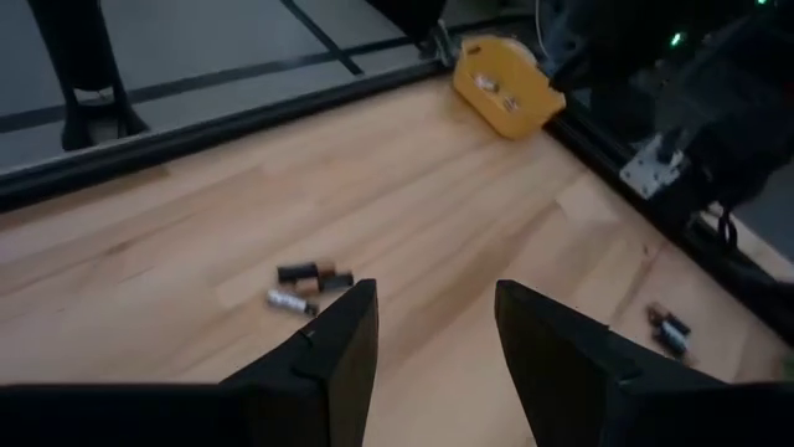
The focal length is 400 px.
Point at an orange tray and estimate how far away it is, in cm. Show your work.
Pixel: (504, 86)
Endpoints: (462, 39), (543, 123)
Span in the image = sqrt((543 - 462)^2 + (123 - 39)^2) = 117 px
True span: about 16.4 cm
Depth = focal length * true span / span in the image = 400 * 16.4 / 117 = 56.1 cm
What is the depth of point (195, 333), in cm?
29.2
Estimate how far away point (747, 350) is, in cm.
47.4
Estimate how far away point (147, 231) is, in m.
0.32
